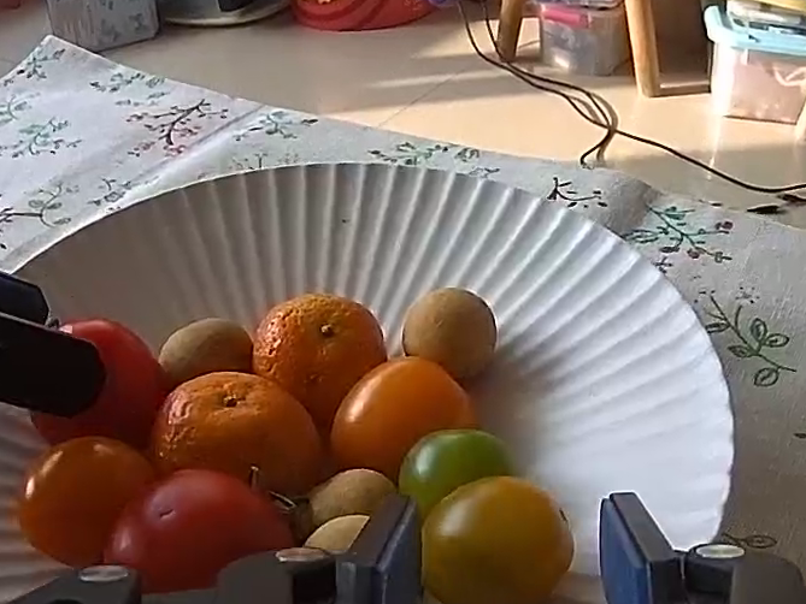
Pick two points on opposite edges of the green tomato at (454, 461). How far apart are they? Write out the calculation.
Actual span ≈ 2.5 cm
Endpoints: (400, 489), (499, 439)
Span in pixels = √((499 − 400)² + (489 − 439)²) = 111 px
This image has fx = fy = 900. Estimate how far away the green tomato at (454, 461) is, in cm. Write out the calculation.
Distance = focal length × actual span / span in pixels = 900 × 2.5 / 111 = 20.3 cm
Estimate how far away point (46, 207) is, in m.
0.341
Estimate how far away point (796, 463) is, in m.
0.239
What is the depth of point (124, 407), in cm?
20.1
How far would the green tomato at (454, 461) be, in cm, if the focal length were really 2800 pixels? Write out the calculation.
Distance = focal length × actual span / span in pixels = 2800 × 2.5 / 111 = 63.1 cm
